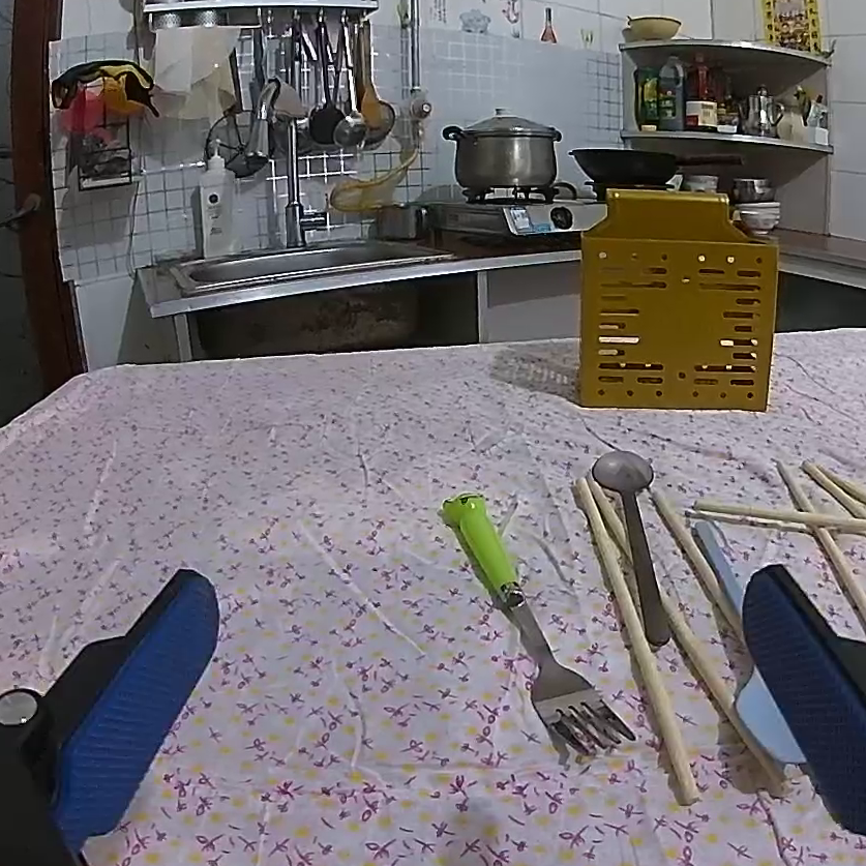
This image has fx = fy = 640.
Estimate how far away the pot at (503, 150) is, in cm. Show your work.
True span ~ 23.4 cm
Opposite edges: (455, 157), (554, 144)
Span in the image = sqrt((554 - 455)**2 + (157 - 144)**2) = 100 px
Depth = focal length * true span / span in the image = 640 * 23.4 / 100 = 149.8 cm
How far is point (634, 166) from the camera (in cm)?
160.3
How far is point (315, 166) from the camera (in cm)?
149.0
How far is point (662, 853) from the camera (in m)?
0.14
